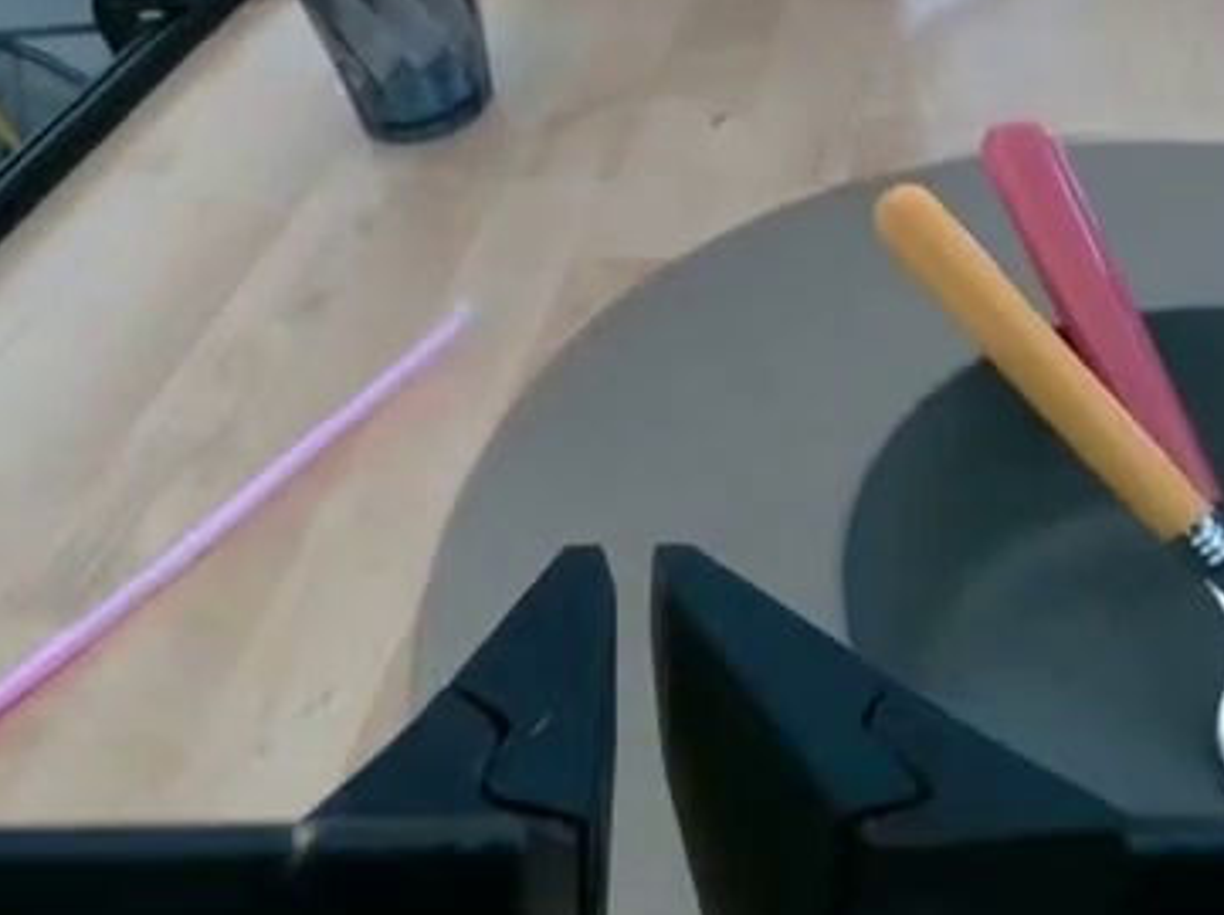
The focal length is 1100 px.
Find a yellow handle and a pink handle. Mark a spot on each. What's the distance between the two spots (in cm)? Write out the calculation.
Yellow handle: pixel (1168, 493), depth ≈ 23.2 cm
Pink handle: pixel (1025, 157), depth ≈ 25.4 cm
Offset in the image plane ≈ 7.9 cm
Depth offset = 25.4 - 23.2 = 2.2 cm
Distance = sqrt(offset in the image plane^2 + depth offset^2) = sqrt(7.9^2 + 2.2^2) = 8.2 cm
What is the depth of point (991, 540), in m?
0.26
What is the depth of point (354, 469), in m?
0.36
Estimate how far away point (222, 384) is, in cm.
41.1
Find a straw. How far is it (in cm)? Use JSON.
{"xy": [38, 669], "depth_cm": 32.9}
